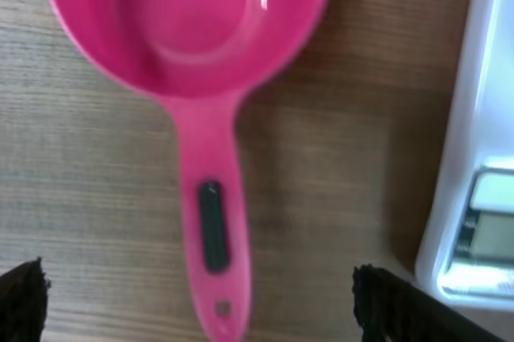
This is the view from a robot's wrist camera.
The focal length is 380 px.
Input: how should the end effector move to reach the pink scoop, relative to itself
[1] 8 millimeters to the left, 54 millimeters down, 96 millimeters forward
[2] 8 millimeters to the left, 54 millimeters up, 96 millimeters forward
Output: [2] 8 millimeters to the left, 54 millimeters up, 96 millimeters forward
Input: Relative to the gripper, how far over to the left or right is the scale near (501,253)?
[1] 120 millimeters to the right
[2] 120 millimeters to the left
Output: [1] 120 millimeters to the right
Input: Along the gripper's forward direction, how far do the fingertips have left to the scale?
[1] 132 millimeters
[2] 49 millimeters
[3] 80 millimeters
Output: [2] 49 millimeters
